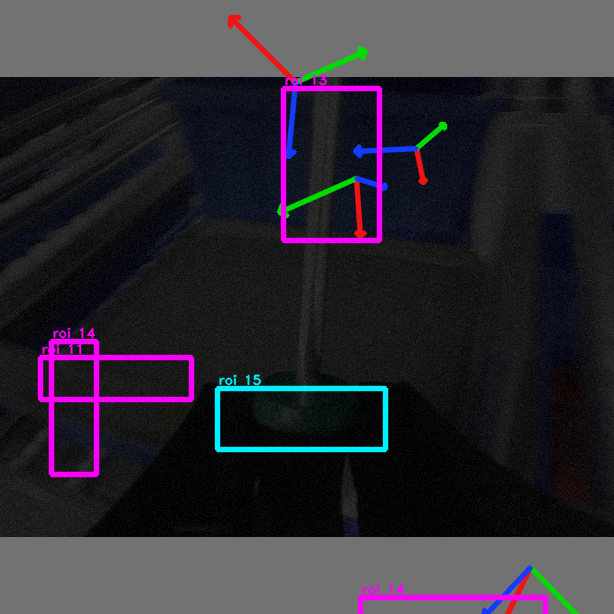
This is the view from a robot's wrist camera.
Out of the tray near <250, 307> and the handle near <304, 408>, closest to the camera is the handle.
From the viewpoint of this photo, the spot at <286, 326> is 18.0 inches away.
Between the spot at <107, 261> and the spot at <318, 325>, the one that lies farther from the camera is the spot at <107, 261>.
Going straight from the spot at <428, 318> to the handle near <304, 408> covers 14.1 inches.
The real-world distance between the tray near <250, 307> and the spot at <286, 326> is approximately 1.9 inches.
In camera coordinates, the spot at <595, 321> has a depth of 17.1 inches.
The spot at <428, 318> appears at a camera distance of 17.5 inches.
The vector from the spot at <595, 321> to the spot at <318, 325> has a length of 16.3 inches.
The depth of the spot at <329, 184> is 4.3 inches.
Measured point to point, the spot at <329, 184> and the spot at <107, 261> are 21.4 inches apart.
